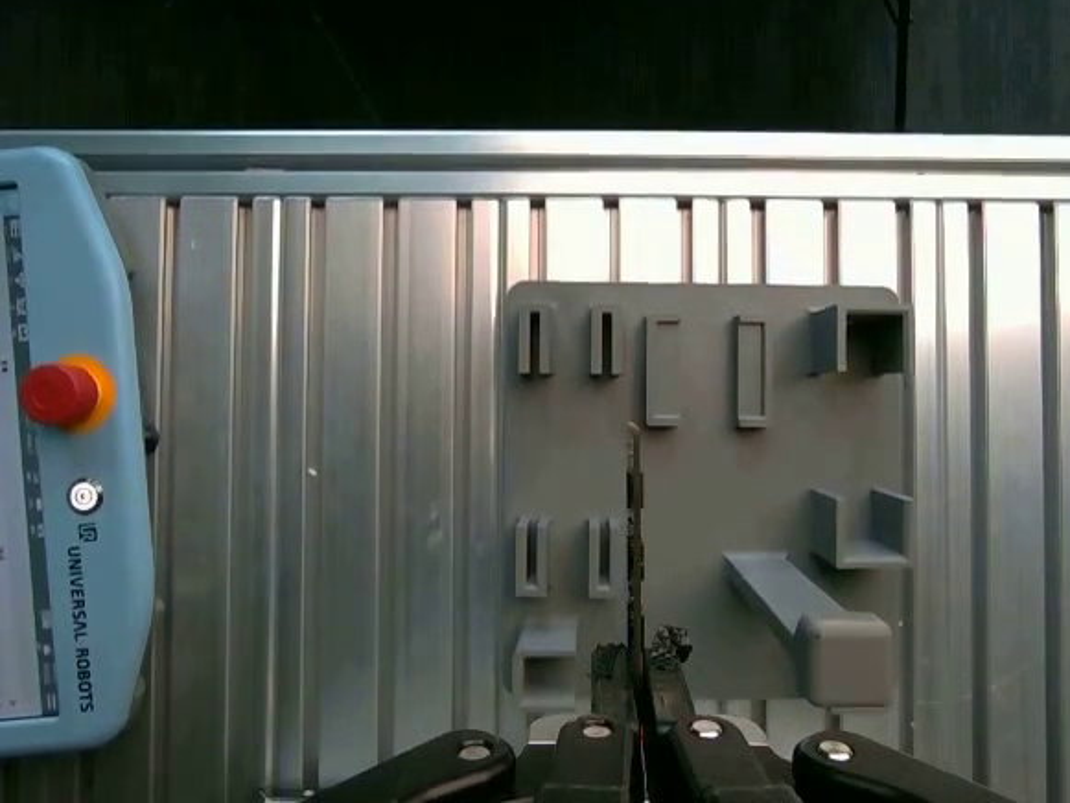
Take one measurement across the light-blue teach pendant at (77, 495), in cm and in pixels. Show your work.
Physical size ≈ 28.5 cm
Edge pixels: (77, 161), (77, 748)
Apparent size = 748 - 161 = 587 px
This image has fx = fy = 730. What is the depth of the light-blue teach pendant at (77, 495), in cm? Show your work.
Depth = focal length × physical size / apparent size = 730 × 28.5 / 587 = 35.4 cm
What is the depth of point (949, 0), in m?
1.219
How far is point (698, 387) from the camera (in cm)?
38.3
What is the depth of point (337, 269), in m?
0.392
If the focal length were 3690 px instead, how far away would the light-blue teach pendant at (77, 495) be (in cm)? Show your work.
Depth = focal length × physical size / apparent size = 3690 × 28.5 / 587 = 179.2 cm
